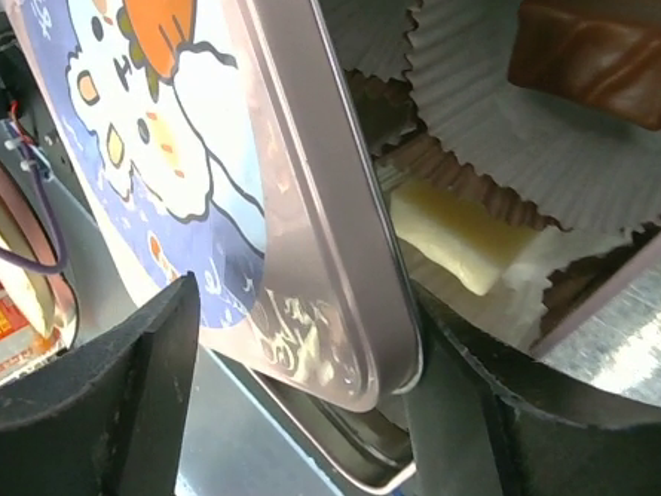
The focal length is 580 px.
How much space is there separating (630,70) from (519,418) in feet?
0.24

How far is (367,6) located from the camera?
0.15m

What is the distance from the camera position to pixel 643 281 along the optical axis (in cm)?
15.1

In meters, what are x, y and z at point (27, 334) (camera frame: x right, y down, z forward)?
(-0.374, 0.107, 0.705)

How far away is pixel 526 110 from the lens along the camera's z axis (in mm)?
137

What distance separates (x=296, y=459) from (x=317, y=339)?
0.954 feet

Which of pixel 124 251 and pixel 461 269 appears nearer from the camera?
pixel 461 269

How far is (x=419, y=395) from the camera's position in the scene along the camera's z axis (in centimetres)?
11.8

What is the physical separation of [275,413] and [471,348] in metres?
0.29

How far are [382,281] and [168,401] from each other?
4.7 cm

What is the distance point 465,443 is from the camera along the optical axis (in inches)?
3.44

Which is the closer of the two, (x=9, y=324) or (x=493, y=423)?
(x=493, y=423)

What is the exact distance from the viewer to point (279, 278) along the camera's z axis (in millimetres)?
125

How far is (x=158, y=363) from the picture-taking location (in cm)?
10.3

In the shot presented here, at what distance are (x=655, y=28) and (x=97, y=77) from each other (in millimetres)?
143

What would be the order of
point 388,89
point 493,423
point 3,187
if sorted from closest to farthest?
point 493,423 → point 388,89 → point 3,187

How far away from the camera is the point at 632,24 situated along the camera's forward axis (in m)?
0.10

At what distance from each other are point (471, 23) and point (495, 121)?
2.5 cm

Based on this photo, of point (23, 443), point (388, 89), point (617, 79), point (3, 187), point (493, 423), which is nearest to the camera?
point (23, 443)

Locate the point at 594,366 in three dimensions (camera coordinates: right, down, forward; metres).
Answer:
(0.078, 0.035, 0.176)

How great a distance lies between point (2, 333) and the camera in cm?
68.6

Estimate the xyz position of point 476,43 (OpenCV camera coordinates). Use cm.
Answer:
(3.2, -4.5, 12.8)

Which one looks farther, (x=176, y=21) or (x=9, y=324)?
(x=9, y=324)
